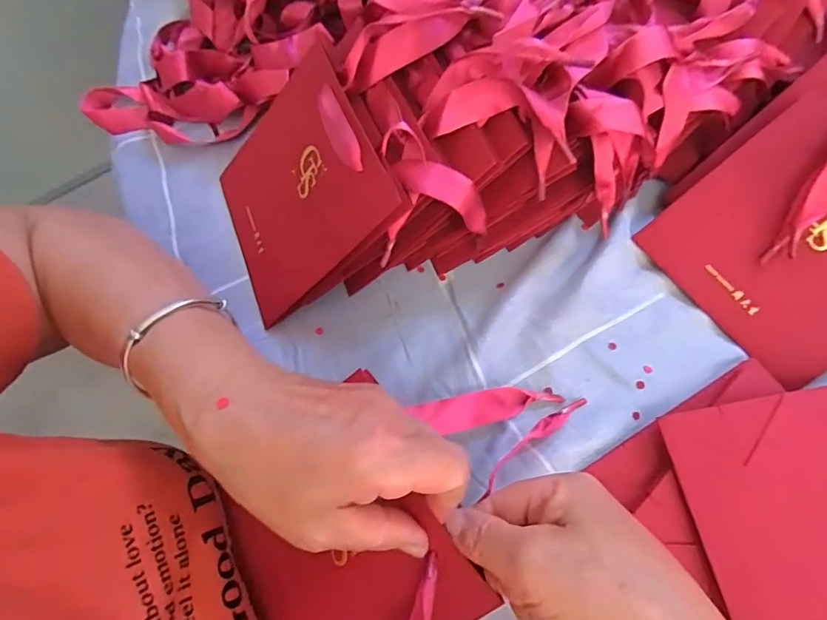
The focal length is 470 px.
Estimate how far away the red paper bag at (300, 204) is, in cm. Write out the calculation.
Endpoints: (318, 43), (266, 328)
True size ≈ 19.6 cm
Size in pixels = sqrt((318 - 266)^2 + (328 - 43)^2) = 290 px
Depth = focal length * true size / size in pixels = 470 * 19.6 / 290 = 31.8 cm
